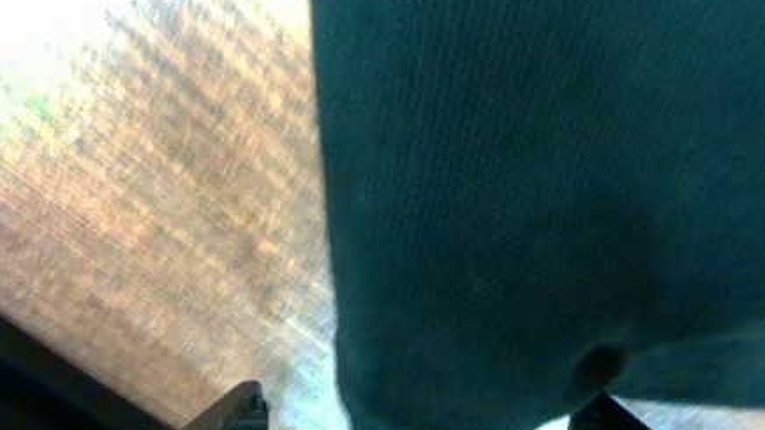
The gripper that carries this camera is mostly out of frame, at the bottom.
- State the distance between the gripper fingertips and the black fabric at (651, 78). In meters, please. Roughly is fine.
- 0.06 m
